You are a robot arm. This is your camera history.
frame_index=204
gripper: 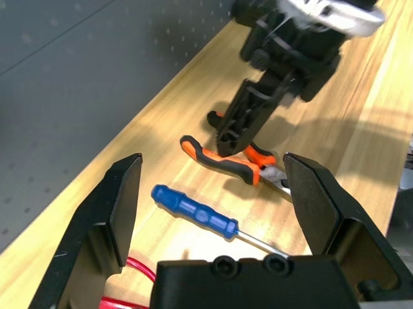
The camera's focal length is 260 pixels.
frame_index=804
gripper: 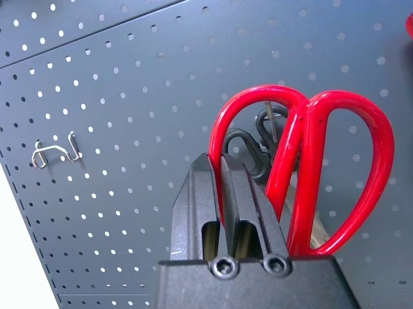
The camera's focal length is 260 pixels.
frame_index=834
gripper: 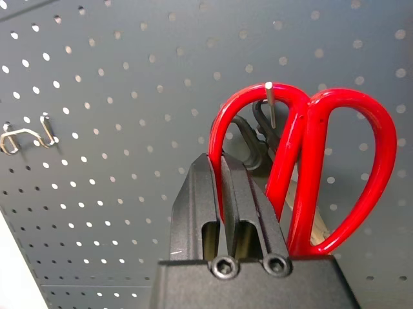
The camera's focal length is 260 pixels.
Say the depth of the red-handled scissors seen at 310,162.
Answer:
10.3 cm
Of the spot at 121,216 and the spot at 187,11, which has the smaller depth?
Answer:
the spot at 187,11
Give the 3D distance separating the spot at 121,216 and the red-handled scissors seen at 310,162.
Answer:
25.0 cm
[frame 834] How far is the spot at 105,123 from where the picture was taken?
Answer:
26.3 cm
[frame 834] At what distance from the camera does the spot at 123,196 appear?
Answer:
28.7 cm
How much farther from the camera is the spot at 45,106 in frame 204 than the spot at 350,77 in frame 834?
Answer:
3.9 cm
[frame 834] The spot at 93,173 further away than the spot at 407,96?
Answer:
yes
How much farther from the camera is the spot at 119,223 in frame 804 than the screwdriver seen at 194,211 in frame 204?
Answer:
4.4 cm
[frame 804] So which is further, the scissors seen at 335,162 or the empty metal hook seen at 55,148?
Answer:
the empty metal hook
